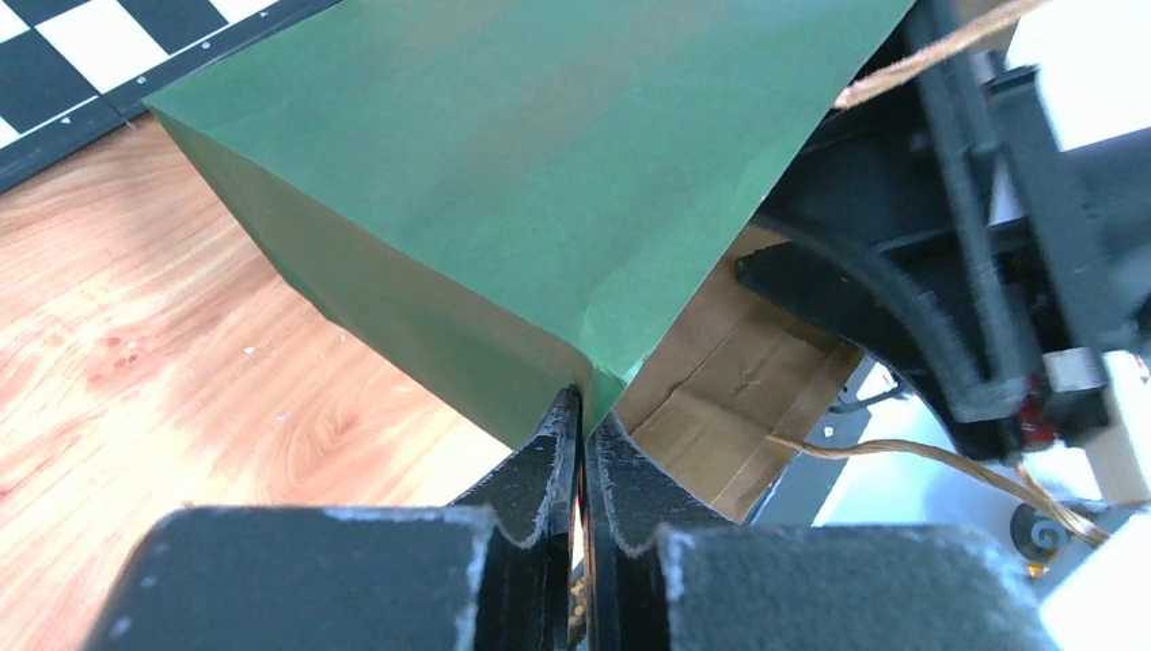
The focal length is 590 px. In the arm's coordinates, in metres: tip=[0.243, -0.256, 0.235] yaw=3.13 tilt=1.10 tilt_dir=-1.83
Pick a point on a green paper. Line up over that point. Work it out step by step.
Green paper: pixel (493, 166)
Spot straight below the gripper: (412, 408)
Gap right in the image ≈ -0.023 m (as if seen from straight overhead; perspective puts the point's pixel right of the landing spot)
Gap up in the image ≈ 0.061 m
Image right, in the arm's axes = (cos(yaw), sin(yaw)) = (cos(3.13), sin(3.13)) = (-1.000, 0.012)
Image up, in the arm's axes = (-sin(yaw), cos(yaw)) = (-0.012, -1.000)
Move = gap right × image right + gap up × image up = -0.023 × (-1.000, 0.012) + 0.061 × (-0.012, -1.000) = (0.022, -0.061) m
Target = tip + move = (0.243, -0.256) + (0.022, -0.061) = (0.265, -0.317) m
Length of the move = √(0.022² + (-0.061)²) = 0.065 m
Already lined up (within 0.02 m)? 0.065 ≥ 0.02, so no
